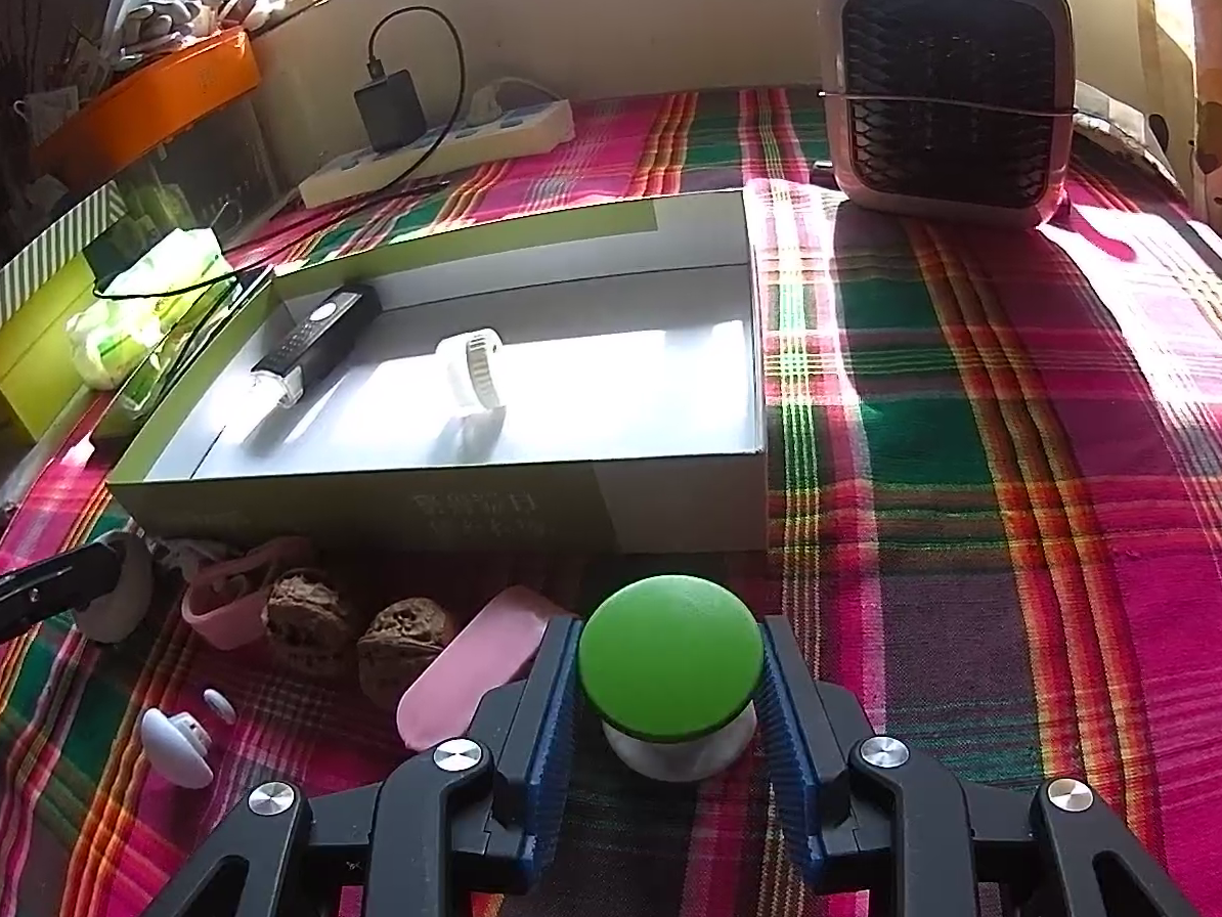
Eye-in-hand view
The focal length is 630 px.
For a vector drawn from the pink clip to the green-capped knob in image coordinates, does its horizontal component point left or right?
A. right B. left
=> A
Which way should the camera turn, left or right, for the pink clip to still be visible after whatever is at the centre of the current view has left the frame?
A. right B. left
=> B
If a robot mixed up left and right and fetched what it thought was the left one of the dark remote-like bar and the green-capped knob in this image, which would it bring, the dark remote-like bar or the green-capped knob?
A. the green-capped knob B. the dark remote-like bar
=> A
Turn the image a quarter turn counterclockwise. Which of the pink clip or the white peg would then be further right?
A. the pink clip B. the white peg
=> B
